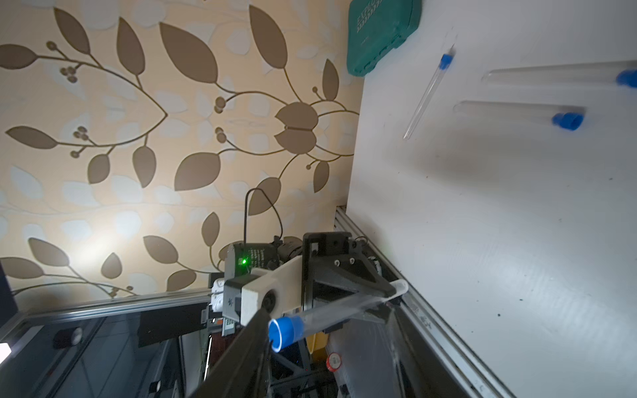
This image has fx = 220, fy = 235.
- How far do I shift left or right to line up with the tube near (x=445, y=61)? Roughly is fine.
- right: 20 centimetres
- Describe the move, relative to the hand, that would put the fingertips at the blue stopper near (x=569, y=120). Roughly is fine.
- right: 26 centimetres, then up: 5 centimetres, then forward: 18 centimetres
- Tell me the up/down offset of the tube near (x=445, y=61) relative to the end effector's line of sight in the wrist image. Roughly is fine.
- up: 11 centimetres
